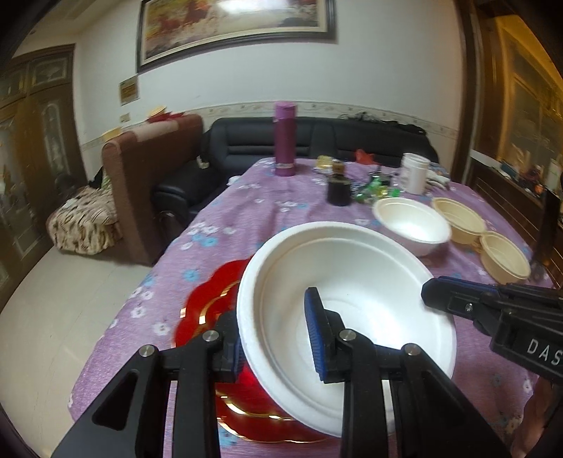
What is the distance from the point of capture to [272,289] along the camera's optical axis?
0.118 metres

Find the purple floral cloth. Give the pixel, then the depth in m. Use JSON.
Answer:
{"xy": [253, 207], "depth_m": 0.436}

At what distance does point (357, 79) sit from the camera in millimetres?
1325

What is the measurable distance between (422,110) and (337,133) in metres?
0.880

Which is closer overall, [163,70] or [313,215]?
[313,215]

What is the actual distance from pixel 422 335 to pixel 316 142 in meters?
1.524

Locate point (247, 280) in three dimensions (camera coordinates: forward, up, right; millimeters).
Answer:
(102, -21, -16)

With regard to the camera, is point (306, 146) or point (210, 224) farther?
point (306, 146)

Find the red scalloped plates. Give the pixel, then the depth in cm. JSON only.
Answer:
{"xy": [211, 306], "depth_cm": 21.0}

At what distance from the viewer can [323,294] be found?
148 millimetres

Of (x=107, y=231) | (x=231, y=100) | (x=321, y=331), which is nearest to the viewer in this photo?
(x=321, y=331)

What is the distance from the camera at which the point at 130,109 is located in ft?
5.321

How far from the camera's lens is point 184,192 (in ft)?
3.947

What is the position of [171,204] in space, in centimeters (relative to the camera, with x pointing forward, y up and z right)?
(122.8, 20.7, -68.4)

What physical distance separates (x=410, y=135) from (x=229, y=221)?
5.403ft

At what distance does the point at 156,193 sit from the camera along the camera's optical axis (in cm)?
121.0

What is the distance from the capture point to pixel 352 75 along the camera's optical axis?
51.69 inches

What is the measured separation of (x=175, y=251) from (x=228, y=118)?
1601 mm

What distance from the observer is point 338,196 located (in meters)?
0.459
